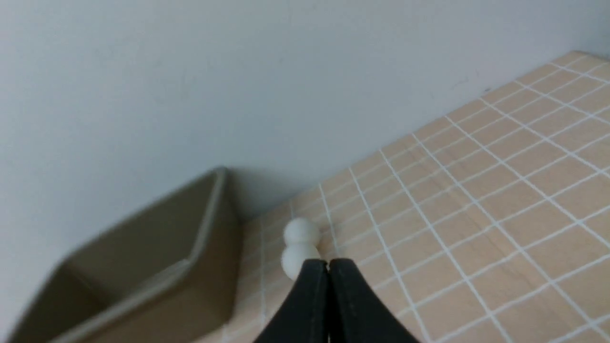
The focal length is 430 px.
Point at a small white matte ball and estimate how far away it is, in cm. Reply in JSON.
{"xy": [299, 251], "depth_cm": 43.5}
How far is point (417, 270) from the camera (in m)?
0.38
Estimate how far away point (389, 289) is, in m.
0.38
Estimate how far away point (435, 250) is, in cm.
38.6
